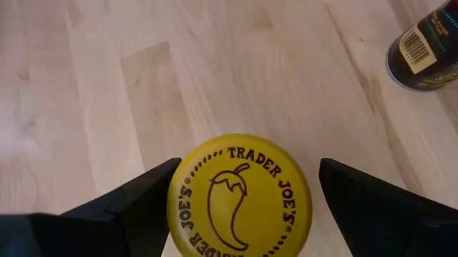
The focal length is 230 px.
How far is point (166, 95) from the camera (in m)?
0.20
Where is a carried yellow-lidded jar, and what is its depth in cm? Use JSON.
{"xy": [239, 200], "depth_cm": 7.6}
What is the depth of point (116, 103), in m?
0.21
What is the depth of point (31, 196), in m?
0.20
